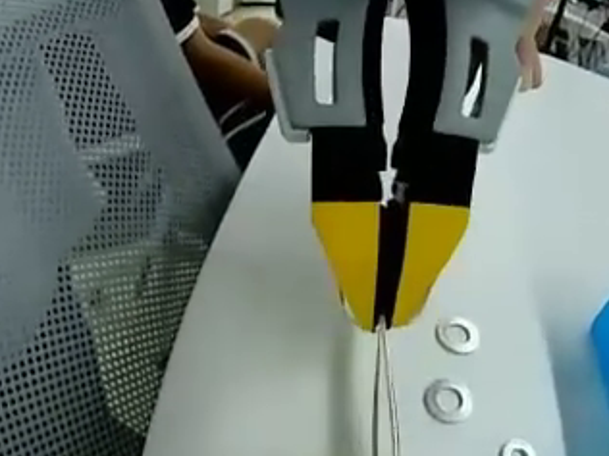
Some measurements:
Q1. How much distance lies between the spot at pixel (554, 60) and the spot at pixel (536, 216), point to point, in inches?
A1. roughly 23.2 inches

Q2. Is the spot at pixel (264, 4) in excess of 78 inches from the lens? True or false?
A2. true

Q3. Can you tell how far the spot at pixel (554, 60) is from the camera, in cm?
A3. Approximately 62.4 centimeters.

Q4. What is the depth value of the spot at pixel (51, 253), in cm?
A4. Approximately 16.6 centimeters.

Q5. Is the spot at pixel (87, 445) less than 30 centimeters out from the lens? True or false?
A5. true

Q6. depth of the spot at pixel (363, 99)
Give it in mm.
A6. That's 115 millimeters.

